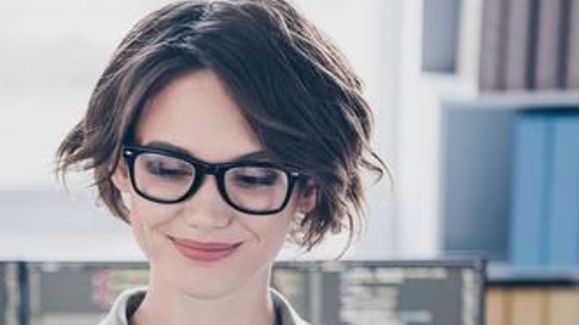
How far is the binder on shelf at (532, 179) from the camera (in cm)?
319.9
